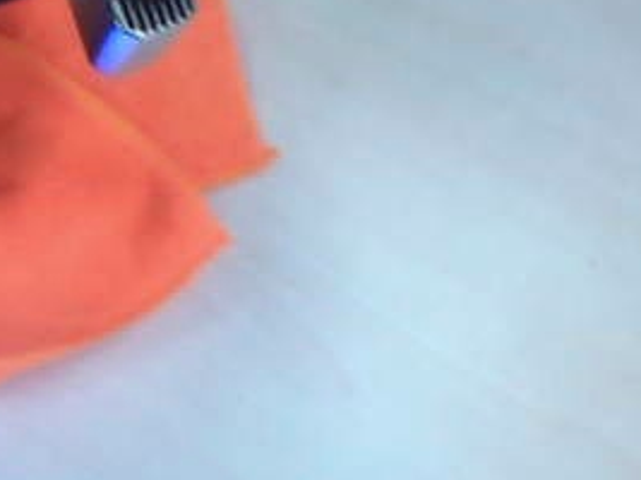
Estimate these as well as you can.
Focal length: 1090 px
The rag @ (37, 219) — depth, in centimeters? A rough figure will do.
33 centimeters

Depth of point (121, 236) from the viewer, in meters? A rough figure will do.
0.34 meters

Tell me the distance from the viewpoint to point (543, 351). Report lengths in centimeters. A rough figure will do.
38 centimeters

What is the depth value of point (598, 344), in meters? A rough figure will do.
0.38 meters

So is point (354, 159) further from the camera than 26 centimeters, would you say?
yes

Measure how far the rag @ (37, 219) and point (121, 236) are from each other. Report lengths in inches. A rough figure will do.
1 inch

